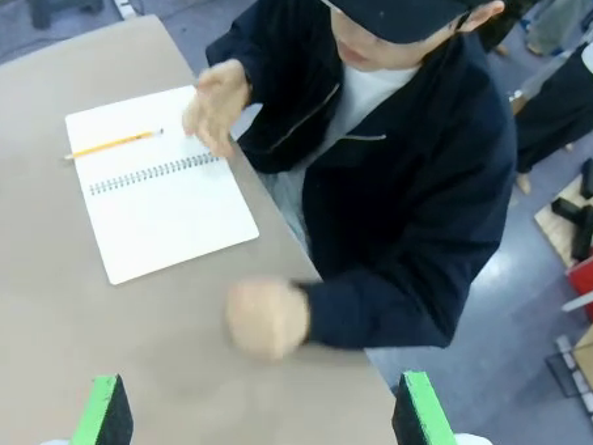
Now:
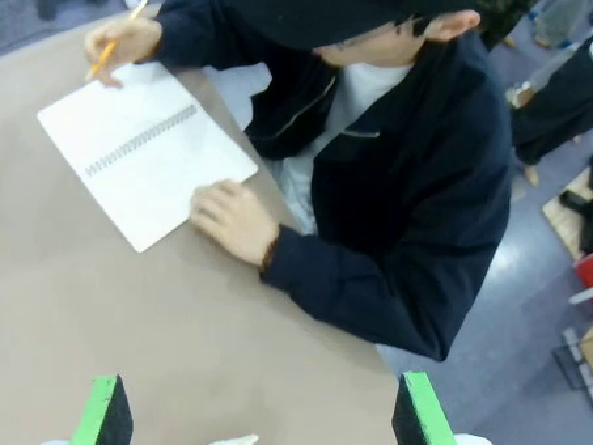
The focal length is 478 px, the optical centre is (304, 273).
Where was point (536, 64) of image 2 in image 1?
[528, 72]
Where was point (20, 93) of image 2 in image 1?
[15, 103]
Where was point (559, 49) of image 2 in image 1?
[551, 56]
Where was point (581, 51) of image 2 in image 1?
[573, 59]
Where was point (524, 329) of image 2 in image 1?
[517, 336]
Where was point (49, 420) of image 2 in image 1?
[45, 429]
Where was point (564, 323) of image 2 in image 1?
[557, 331]
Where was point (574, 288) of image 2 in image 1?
[566, 296]
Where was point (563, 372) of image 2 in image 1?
[556, 380]
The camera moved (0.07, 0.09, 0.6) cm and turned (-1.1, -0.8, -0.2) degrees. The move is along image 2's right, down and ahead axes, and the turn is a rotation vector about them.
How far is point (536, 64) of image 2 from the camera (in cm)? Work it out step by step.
In image 1: (528, 72)
Lens distortion: too large to triangulate
Depth by eye ≈ 237.3 cm
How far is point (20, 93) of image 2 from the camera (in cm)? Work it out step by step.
In image 1: (15, 103)
Lens distortion: too large to triangulate
Depth by eye ≈ 60.9 cm
